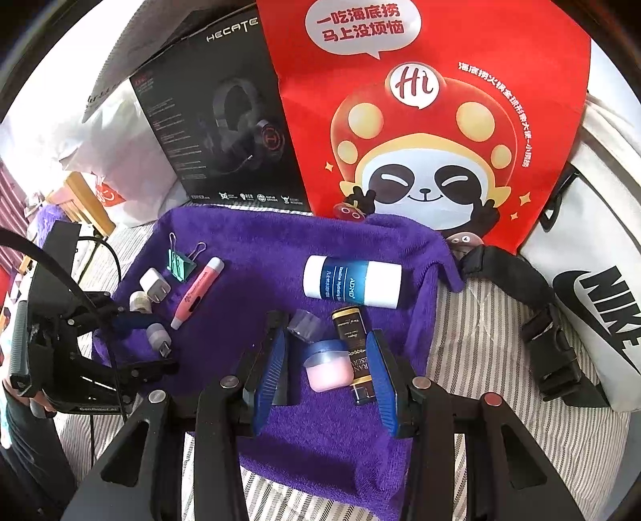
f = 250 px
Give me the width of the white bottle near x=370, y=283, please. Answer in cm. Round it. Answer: About 3 centimetres.
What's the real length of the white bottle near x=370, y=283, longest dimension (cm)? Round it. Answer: About 7 centimetres.
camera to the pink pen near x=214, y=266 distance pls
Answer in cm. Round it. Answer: About 24 centimetres.
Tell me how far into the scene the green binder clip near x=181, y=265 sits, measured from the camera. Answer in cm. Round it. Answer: About 24 centimetres.
